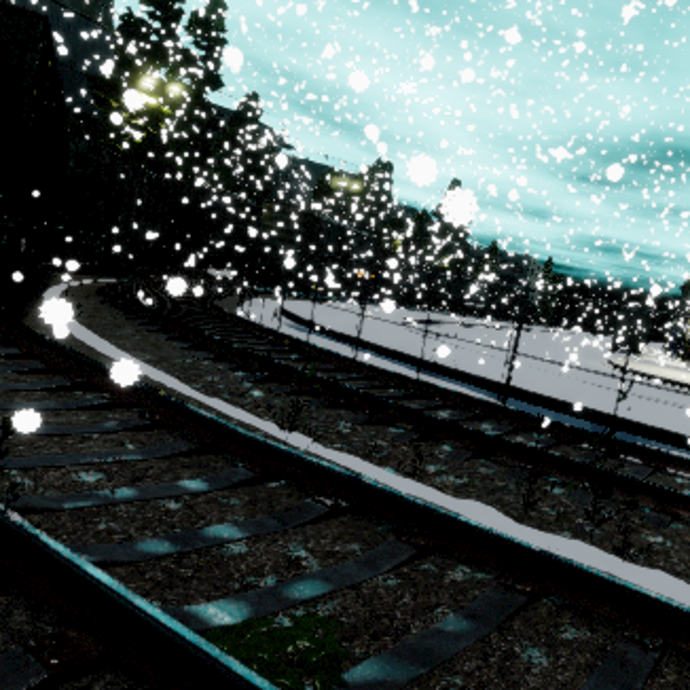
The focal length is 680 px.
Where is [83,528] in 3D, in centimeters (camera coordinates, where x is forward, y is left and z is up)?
(389, 136, -100)

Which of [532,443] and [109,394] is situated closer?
[109,394]

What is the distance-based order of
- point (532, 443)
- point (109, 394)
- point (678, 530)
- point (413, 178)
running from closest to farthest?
point (413, 178), point (678, 530), point (109, 394), point (532, 443)

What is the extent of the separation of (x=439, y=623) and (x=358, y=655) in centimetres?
52

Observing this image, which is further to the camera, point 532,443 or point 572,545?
point 532,443

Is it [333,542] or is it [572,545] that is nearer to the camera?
[333,542]

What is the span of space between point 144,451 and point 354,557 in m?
2.17

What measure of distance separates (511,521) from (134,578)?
10.0 ft

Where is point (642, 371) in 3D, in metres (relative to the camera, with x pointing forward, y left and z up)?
(30.20, -14.15, -1.25)

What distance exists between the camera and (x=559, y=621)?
336 cm

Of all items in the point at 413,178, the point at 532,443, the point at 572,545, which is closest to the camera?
the point at 413,178

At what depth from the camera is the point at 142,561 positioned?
11.7 feet

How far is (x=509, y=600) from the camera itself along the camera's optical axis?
11.3 ft

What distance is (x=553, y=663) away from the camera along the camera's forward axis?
294 cm

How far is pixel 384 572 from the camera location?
3.73m

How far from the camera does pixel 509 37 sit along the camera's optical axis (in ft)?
26.6

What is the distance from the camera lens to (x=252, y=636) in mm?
2615

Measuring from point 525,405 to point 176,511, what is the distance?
11880 millimetres

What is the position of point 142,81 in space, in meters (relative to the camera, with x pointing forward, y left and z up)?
(40.03, 10.23, 13.81)

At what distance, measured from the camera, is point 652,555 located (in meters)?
4.83

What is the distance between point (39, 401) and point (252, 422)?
1967 millimetres

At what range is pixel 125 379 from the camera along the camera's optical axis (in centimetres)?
461

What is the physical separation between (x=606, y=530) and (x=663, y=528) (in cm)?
56
